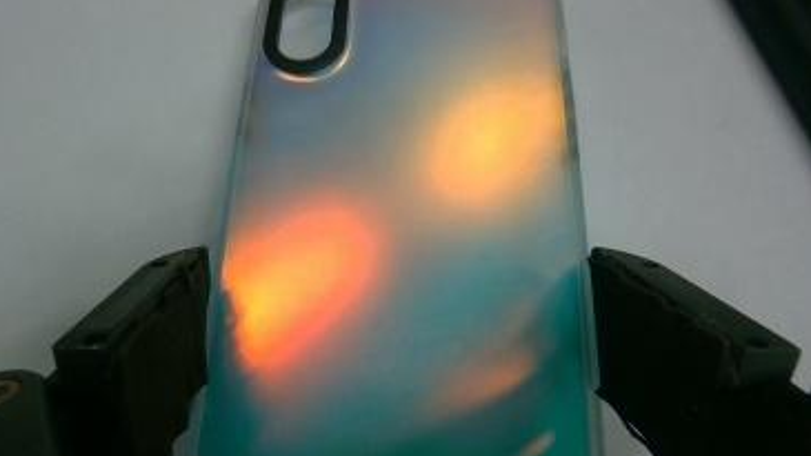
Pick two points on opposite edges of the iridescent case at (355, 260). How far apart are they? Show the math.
Real span ≈ 6.6 cm
Endpoints: (223, 260), (581, 260)
Apparent span = 581 − 223 = 358 px
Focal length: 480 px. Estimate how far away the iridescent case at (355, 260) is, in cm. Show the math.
Distance from the camera = focal length × real span ÷ apparent span = 480 × 6.6 ÷ 358 = 8.8 cm
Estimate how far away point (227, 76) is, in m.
0.123
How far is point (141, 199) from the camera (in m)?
0.112
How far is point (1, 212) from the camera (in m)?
0.110
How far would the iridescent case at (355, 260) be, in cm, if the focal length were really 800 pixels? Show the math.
Distance from the camera = focal length × real span ÷ apparent span = 800 × 6.6 ÷ 358 = 14.7 cm
